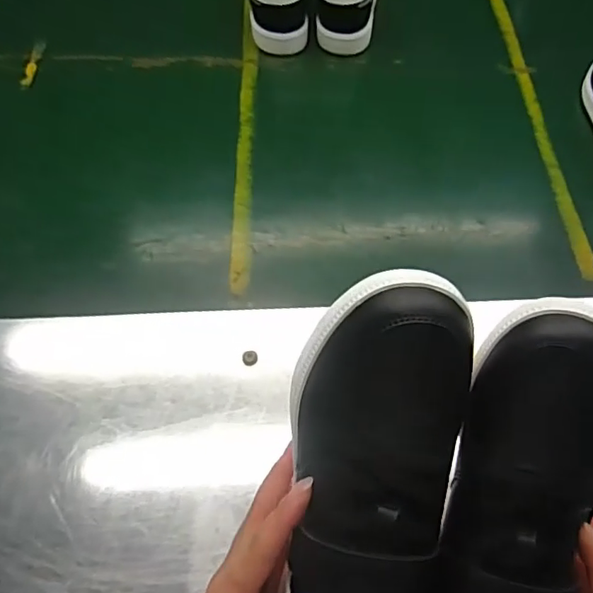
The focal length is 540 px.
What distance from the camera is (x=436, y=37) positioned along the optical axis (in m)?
0.736

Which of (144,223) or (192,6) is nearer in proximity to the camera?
(144,223)

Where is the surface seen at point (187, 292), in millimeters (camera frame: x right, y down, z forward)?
(-99, -2, 529)

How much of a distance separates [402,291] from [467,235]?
0.345 metres

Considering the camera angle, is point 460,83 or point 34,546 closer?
point 34,546

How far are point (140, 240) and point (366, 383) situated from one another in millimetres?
380

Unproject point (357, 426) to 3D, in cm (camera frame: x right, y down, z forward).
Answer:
(2.9, 6.0, 24.6)

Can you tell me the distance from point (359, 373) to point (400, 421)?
30 mm

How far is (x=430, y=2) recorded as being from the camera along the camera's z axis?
78.0 centimetres

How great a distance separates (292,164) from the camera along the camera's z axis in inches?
24.24

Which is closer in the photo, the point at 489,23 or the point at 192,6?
the point at 489,23

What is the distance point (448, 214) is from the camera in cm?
56.7

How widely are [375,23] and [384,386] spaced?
2.118 feet

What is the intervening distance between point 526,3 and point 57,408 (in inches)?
46.87

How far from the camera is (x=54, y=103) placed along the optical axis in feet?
2.202

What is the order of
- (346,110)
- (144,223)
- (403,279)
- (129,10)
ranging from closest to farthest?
(403,279) < (144,223) < (346,110) < (129,10)

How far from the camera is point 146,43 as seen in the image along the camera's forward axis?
101.9 centimetres

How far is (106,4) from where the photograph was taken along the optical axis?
954mm

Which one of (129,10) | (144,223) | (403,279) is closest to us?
(403,279)

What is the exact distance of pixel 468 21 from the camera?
0.752m

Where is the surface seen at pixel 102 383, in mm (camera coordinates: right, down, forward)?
(-150, 71, 451)

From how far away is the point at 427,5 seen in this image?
0.775 m

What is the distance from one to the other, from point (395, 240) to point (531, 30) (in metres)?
0.886
